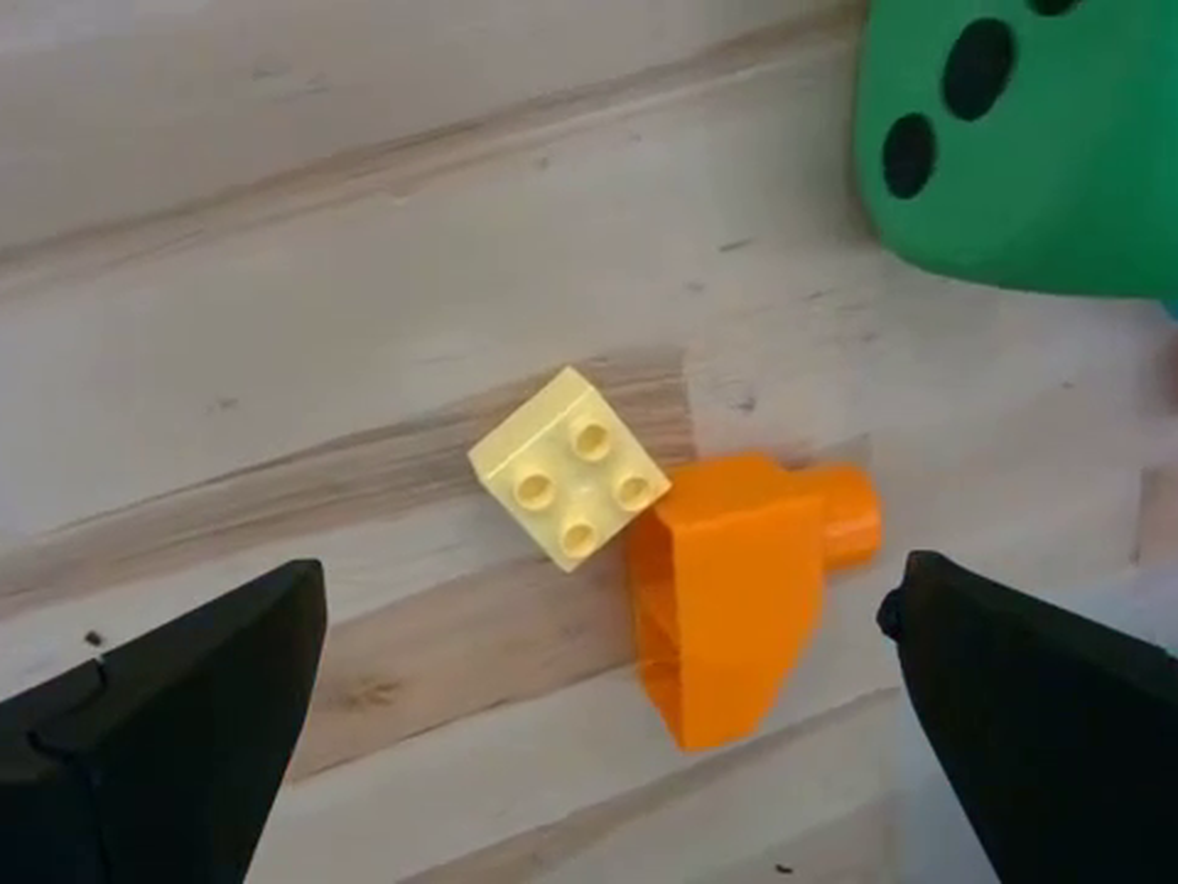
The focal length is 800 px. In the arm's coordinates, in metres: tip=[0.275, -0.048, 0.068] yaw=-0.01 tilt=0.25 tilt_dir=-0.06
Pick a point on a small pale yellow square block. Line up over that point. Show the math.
Small pale yellow square block: at (568, 467)
Going straight down, the gripper lands at: (505, 432)
Gap right in the image ≈ 0.013 m
Gap up in the image ≈ -0.007 m
Image right, in the arm's axes = (cos(yaw), sin(yaw)) = (cos(-0.01), sin(-0.01)) = (1.000, -0.010)
Image up, in the arm's axes = (-sin(yaw), cos(yaw)) = (0.010, 1.000)
Move = gap right * image right + gap up * image up = 0.013 * (1.000, -0.010) + (-0.007) * (0.010, 1.000) = (0.013, -0.007) m
Goal = tip + move = (0.275, -0.048) + (0.013, -0.007) = (0.288, -0.055) m
Distance to move = sqrt(0.013^2 + (-0.007)^2) = 0.015 m
Already lined up (within 0.02 m)? 0.015 < 0.02, so yes
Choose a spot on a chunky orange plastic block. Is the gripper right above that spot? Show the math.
Chunky orange plastic block: at (727, 590)
Going straight down, the gripper lands at: (505, 432)
Gap right in the image ≈ 0.046 m
Gap up in the image ≈ -0.036 m
Image right, in the arm's axes = (cos(yaw), sin(yaw)) = (cos(-0.01), sin(-0.01)) = (1.000, -0.010)
Image up, in the arm's axes = (-sin(yaw), cos(yaw)) = (0.010, 1.000)
Move = gap right * image right + gap up * image up = 0.046 * (1.000, -0.010) + (-0.036) * (0.010, 1.000) = (0.046, -0.036) m
Goal = tip + move = (0.275, -0.048) + (0.046, -0.036) = (0.321, -0.084) m
Distance to move = sqrt(0.046^2 + (-0.036)^2) = 0.058 m
Lined up (within 0.02 m)? 0.058 >= 0.02, so no
